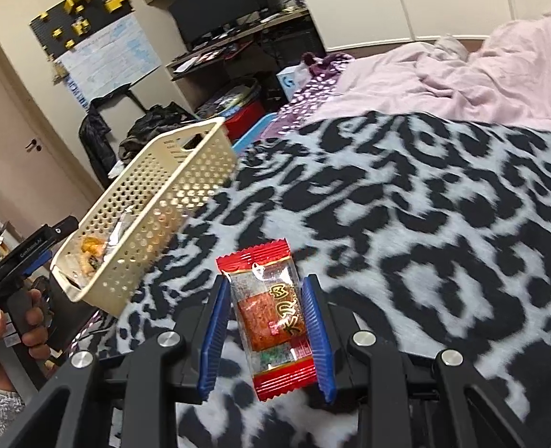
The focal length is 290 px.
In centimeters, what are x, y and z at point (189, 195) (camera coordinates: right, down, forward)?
(-10.0, -3.3, 32.8)

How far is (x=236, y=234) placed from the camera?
0.268m

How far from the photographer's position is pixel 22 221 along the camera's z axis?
80.57 inches

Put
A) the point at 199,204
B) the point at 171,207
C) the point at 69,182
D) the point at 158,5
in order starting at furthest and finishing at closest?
the point at 69,182
the point at 158,5
the point at 199,204
the point at 171,207

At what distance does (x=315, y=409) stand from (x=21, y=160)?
3.033 m

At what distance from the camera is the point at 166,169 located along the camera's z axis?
1.615 feet

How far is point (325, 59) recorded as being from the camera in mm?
1205

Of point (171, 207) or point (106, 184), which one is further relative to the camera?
point (106, 184)

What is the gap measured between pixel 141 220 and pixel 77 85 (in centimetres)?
208.2

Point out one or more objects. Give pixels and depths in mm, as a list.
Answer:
- red snack packet (270,318): 118 mm
- basket (153,208): 291 mm

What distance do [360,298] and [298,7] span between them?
5.154ft

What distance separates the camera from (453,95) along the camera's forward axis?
0.496 m

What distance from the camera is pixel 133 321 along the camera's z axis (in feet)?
0.800

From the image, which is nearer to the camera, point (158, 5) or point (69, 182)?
point (158, 5)

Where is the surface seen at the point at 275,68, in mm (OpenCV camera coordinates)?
(3, -1166, 1992)

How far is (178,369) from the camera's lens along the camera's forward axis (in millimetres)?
70

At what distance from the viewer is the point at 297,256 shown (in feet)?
0.727

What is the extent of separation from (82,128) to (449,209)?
196.5 cm
